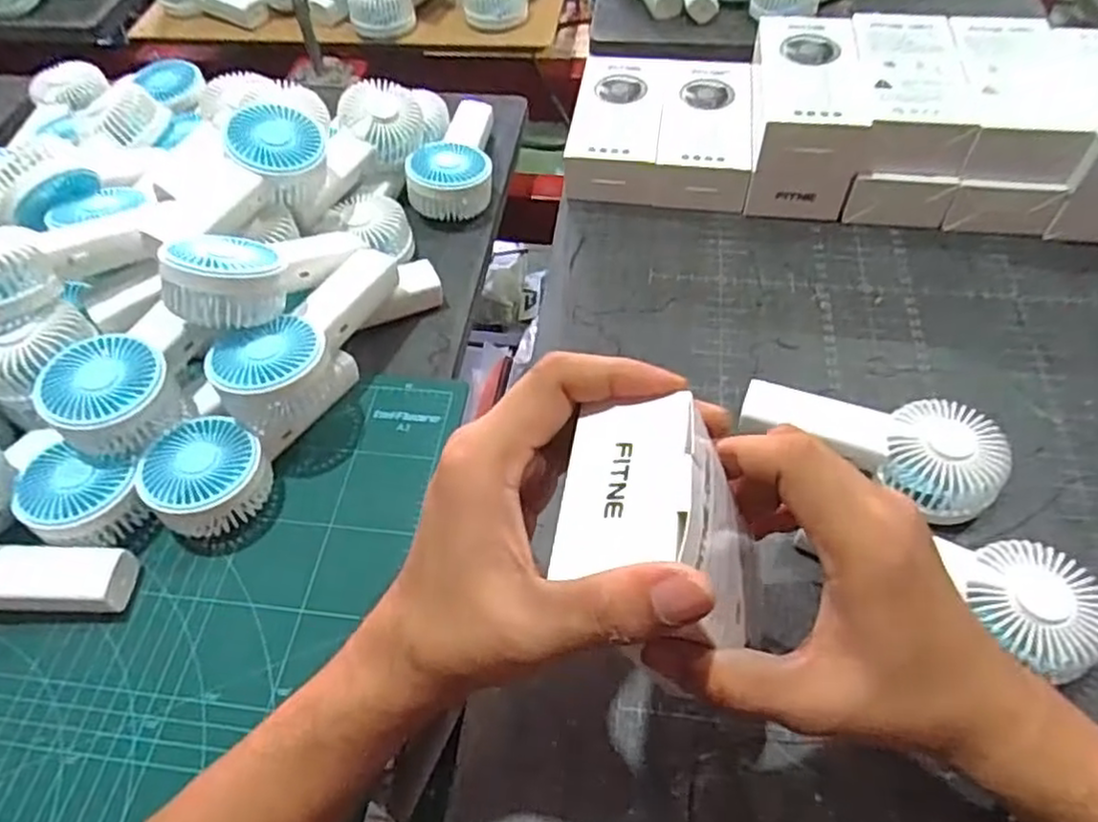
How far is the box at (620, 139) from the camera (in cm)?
58.2
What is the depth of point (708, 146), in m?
0.546
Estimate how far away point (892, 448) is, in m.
0.384
